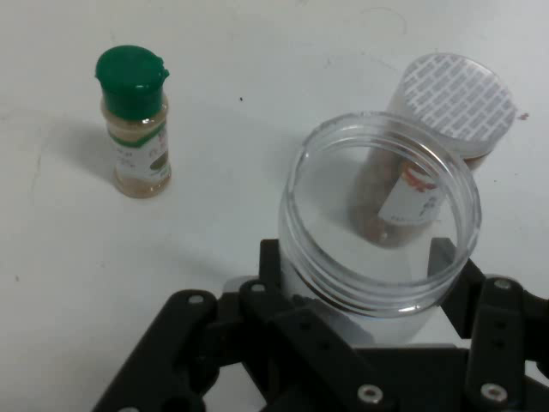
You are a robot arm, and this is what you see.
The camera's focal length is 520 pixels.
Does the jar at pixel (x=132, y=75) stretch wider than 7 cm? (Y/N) N
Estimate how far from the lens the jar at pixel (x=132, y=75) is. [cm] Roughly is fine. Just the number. 28
